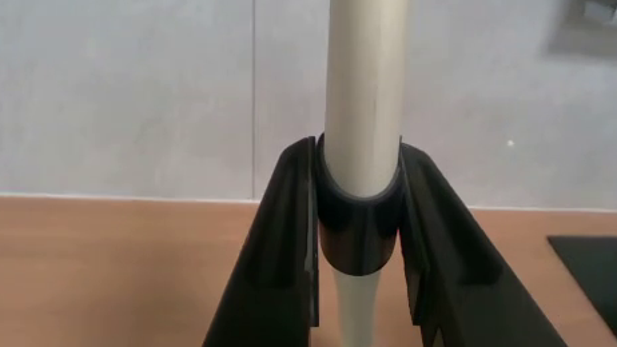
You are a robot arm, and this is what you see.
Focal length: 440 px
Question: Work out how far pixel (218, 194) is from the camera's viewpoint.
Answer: 0.788 metres

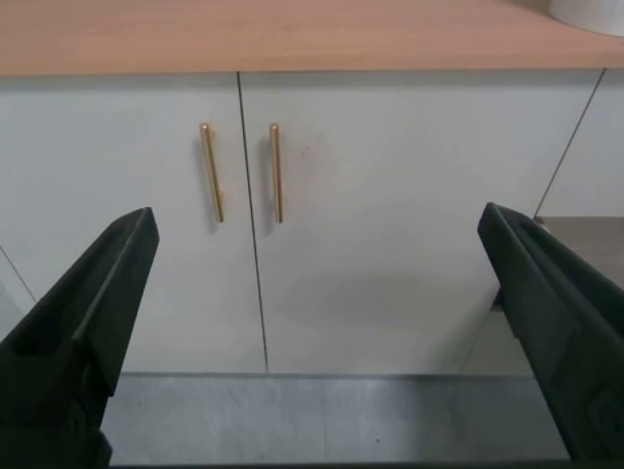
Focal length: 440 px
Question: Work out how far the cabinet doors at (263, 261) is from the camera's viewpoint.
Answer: 0.702 metres

